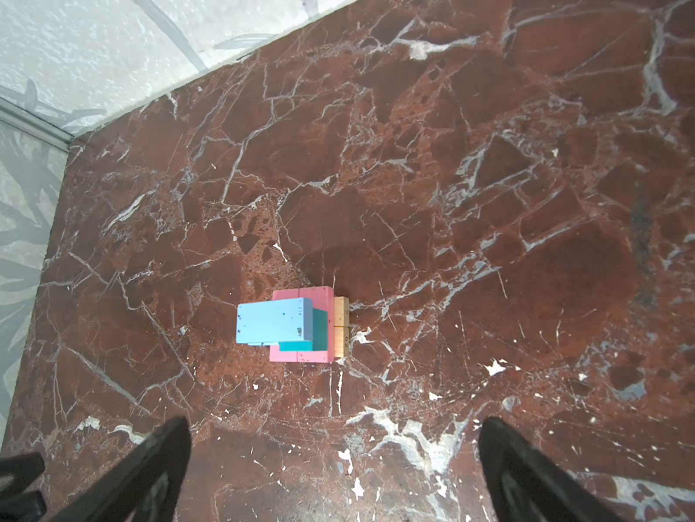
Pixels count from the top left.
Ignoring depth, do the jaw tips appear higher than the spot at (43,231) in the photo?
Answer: no
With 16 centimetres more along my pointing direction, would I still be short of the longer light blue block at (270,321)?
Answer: no
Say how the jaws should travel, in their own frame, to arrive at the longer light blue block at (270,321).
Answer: left 4.3 centimetres, down 4.7 centimetres and forward 11.6 centimetres
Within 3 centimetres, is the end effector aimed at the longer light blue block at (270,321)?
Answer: no
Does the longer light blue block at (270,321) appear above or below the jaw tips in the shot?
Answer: above
